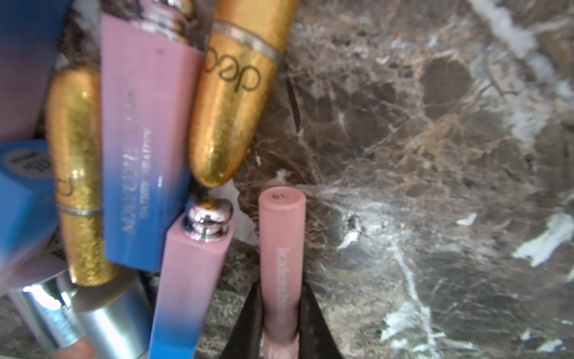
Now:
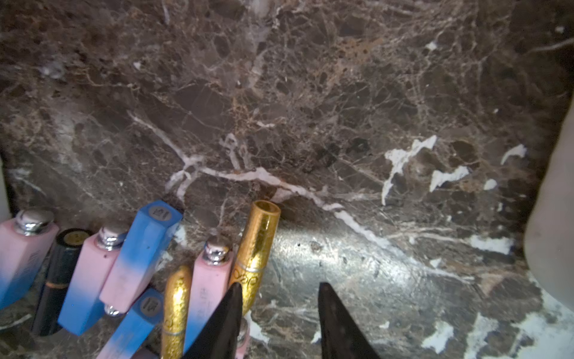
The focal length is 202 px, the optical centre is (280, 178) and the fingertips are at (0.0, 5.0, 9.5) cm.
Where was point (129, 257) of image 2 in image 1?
out of view
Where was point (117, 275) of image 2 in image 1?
out of view
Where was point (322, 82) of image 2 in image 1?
out of view
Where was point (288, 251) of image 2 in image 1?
[321, 59]
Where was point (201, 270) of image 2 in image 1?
[117, 36]
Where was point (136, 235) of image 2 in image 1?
out of view
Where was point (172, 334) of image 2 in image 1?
[78, 214]
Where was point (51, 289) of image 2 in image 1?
out of view
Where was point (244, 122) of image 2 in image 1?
out of view
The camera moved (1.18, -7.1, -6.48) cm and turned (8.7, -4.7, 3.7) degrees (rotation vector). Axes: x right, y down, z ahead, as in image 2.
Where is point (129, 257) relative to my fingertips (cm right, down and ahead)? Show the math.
Same point in image 1: out of view, so can't triangulate
Depth ≈ 12.1 cm
Right of the camera ≈ -9.1 cm
Down from the camera ≈ 4.4 cm
Offset = (right, down, depth) − fingertips = (-9.1, 4.4, 12.1) − (0.0, 5.0, 9.5) = (-9.1, -0.6, 2.6) cm
Between the fingers? no
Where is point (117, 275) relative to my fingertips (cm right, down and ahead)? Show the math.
Same point in image 1: out of view, so can't triangulate
Depth ≈ 12.5 cm
Right of the camera ≈ -10.2 cm
Down from the camera ≈ 5.6 cm
Offset = (right, down, depth) − fingertips = (-10.2, 5.6, 12.5) − (0.0, 5.0, 9.5) = (-10.2, 0.6, 3.0) cm
Between the fingers? no
